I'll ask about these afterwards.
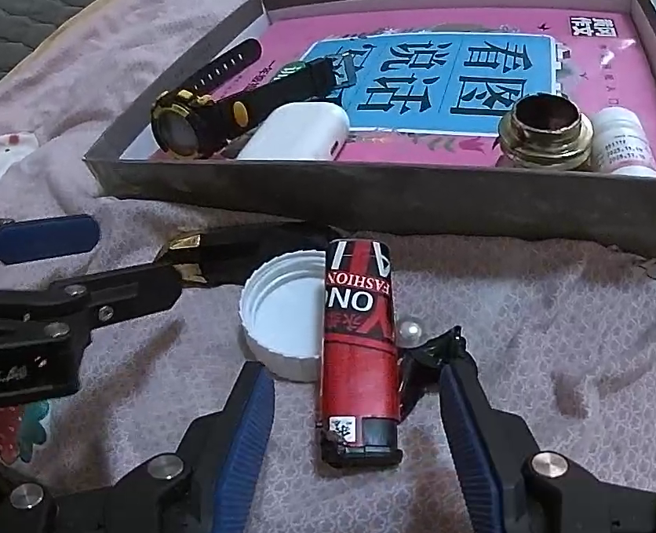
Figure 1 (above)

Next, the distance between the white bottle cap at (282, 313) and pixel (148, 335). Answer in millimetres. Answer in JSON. {"answer_mm": 65}
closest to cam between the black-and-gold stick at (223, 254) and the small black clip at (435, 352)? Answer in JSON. {"answer": "small black clip"}
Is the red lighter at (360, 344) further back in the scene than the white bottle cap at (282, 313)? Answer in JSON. {"answer": false}
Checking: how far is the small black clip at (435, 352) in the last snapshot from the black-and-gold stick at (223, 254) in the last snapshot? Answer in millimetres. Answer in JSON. {"answer_mm": 101}
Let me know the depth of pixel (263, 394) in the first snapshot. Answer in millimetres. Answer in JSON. {"answer_mm": 113}
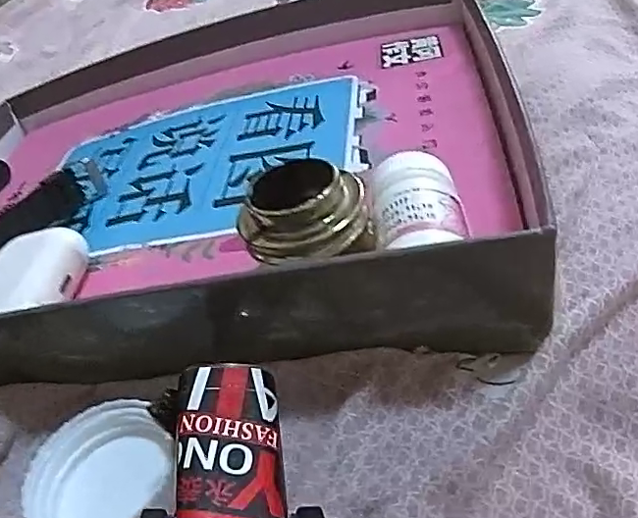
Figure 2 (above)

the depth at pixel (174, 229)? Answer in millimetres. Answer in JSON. {"answer_mm": 227}
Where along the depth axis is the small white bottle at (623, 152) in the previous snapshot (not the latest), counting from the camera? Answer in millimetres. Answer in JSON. {"answer_mm": 142}
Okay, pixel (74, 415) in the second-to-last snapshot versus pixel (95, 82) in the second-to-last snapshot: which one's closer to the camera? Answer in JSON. {"answer": "pixel (74, 415) in the second-to-last snapshot"}
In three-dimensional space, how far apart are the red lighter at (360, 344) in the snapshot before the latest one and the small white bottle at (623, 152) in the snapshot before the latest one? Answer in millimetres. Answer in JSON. {"answer_mm": 113}
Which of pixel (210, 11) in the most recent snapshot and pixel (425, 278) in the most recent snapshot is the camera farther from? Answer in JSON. {"answer": "pixel (210, 11) in the most recent snapshot"}
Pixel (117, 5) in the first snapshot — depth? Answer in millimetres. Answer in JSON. {"answer_mm": 505}
